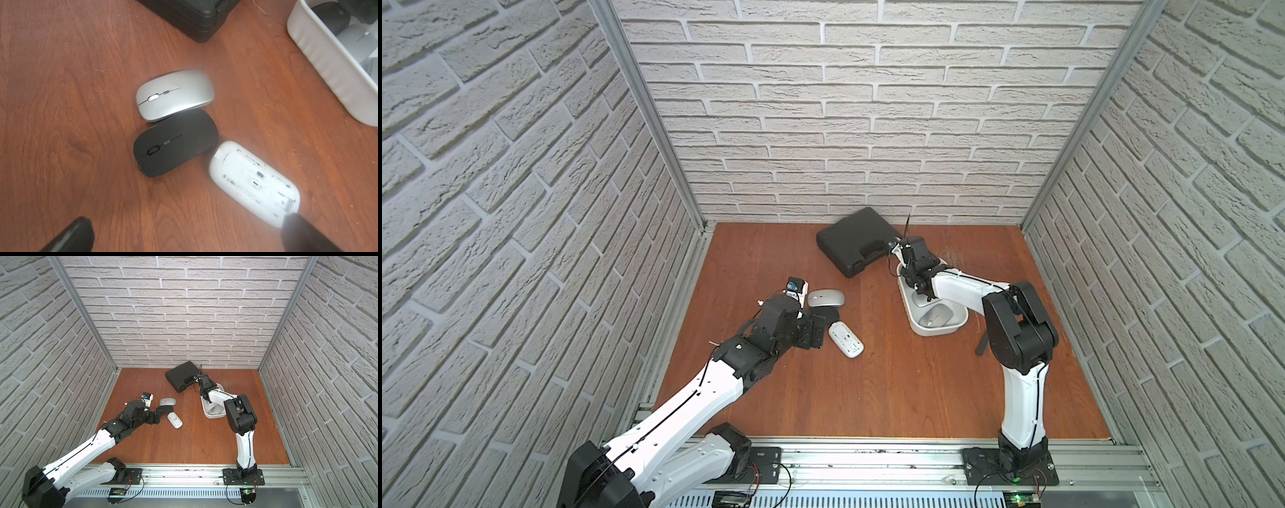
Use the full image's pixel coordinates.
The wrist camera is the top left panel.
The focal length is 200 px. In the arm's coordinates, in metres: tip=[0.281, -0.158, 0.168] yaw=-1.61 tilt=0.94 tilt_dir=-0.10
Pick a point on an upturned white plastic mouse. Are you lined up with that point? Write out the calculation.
Upturned white plastic mouse: pixel (253, 183)
Where the gripper would land if lowered straight down: (179, 217)
Error right in the picture ≈ 0.084 m
Error up in the picture ≈ 0.031 m
Picture right, in the arm's axes = (cos(yaw), sin(yaw)) = (cos(-1.61), sin(-1.61)) = (-0.039, -0.999)
Picture up, in the arm's axes = (-sin(yaw), cos(yaw)) = (0.999, -0.039)
Move = error right × picture right + error up × picture up = 0.084 × (-0.039, -0.999) + 0.031 × (0.999, -0.039) = (0.028, -0.085) m
New position = tip + move = (0.281, -0.158) + (0.028, -0.085) = (0.309, -0.243) m
Length of the move = √(0.028² + (-0.085)²) = 0.089 m
Lined up (within 0.02 m)? 0.089 ≥ 0.02, so no
